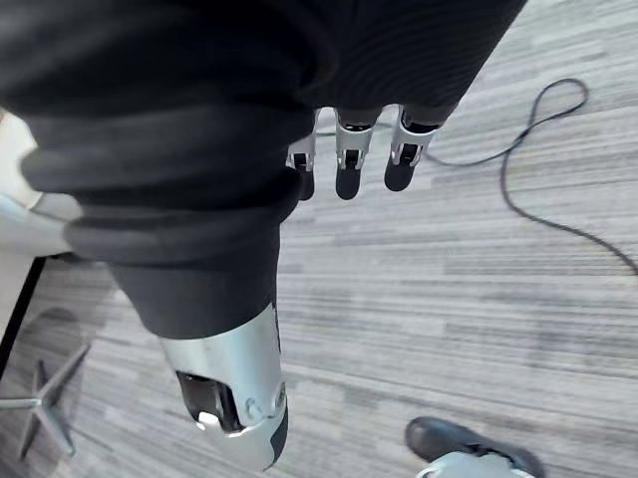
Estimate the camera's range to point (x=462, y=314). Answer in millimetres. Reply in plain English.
From the viewpoint of this photo, point (x=462, y=314) is 529 mm away.
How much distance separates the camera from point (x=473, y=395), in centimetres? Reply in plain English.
In camera coordinates, point (x=473, y=395) has a depth of 48.1 cm.
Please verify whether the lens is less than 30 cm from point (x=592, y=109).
no
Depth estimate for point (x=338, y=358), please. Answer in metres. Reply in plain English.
Looking through the camera, point (x=338, y=358) is about 0.604 m away.
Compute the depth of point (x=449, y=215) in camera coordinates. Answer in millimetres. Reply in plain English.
From the viewpoint of this photo, point (x=449, y=215) is 597 mm away.
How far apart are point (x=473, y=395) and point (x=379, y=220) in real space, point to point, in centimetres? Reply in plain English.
Point (x=379, y=220) lies at a distance from point (x=473, y=395) of about 36.8 cm.
